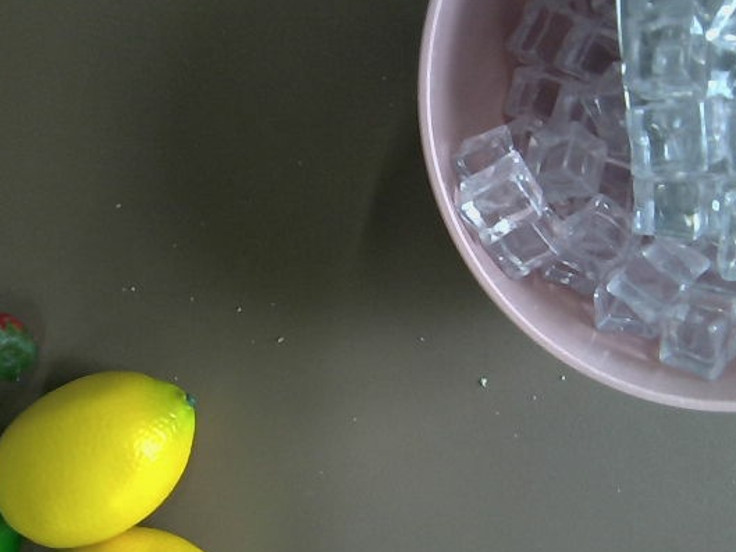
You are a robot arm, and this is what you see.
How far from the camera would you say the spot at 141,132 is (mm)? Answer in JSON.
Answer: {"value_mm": 301}
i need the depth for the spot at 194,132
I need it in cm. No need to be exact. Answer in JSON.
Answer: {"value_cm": 30}
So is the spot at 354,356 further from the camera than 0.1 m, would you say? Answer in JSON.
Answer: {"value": true}
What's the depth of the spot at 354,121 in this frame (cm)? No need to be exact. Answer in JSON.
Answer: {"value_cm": 30}
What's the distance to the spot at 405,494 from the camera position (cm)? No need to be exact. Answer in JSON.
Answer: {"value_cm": 31}
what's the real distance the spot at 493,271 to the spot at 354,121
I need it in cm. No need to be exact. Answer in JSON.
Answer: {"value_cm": 11}
